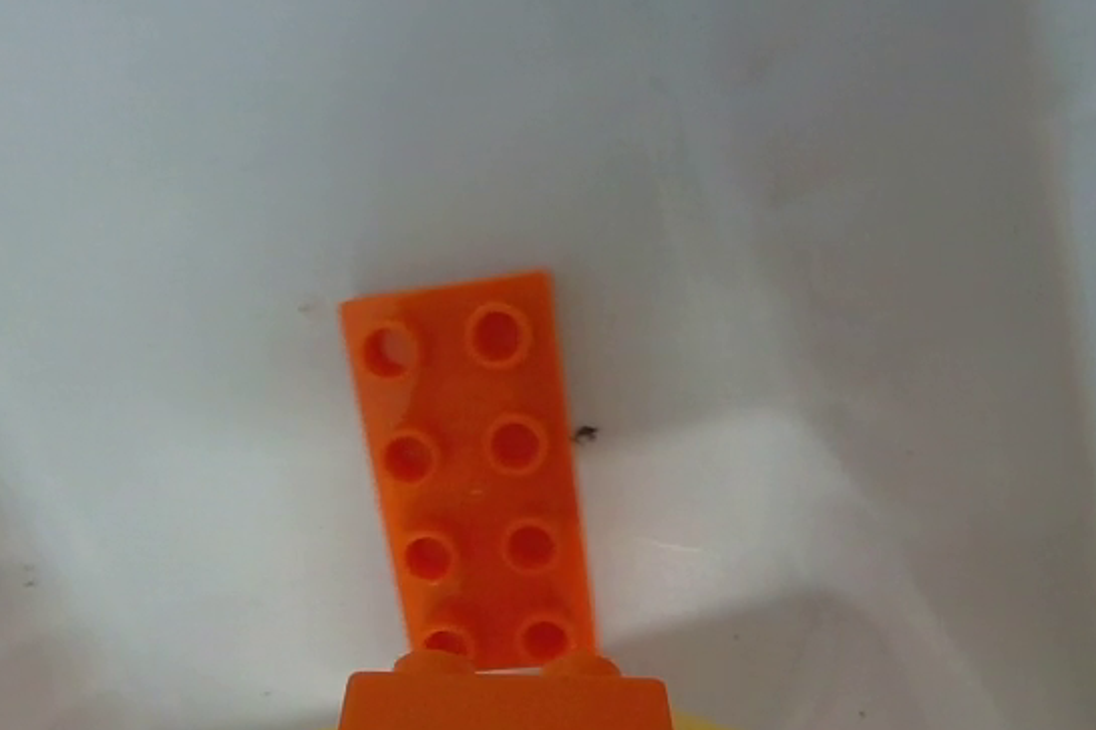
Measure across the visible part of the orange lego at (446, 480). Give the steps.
True span ≈ 3.0 cm
Edge pixels: (379, 489), (570, 464)
Apparent span = √((570 - 379)² + (489 - 464)²) = 193 px
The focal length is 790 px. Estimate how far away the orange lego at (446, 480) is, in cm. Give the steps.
Depth = focal length · true span / apparent span = 790 · 3.0 / 193 = 12.3 cm
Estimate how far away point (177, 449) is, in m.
0.137
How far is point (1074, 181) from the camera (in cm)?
10.6
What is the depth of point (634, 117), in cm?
11.1
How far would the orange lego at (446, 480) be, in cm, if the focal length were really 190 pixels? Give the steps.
Depth = focal length · true span / apparent span = 190 · 3.0 / 193 = 3.0 cm
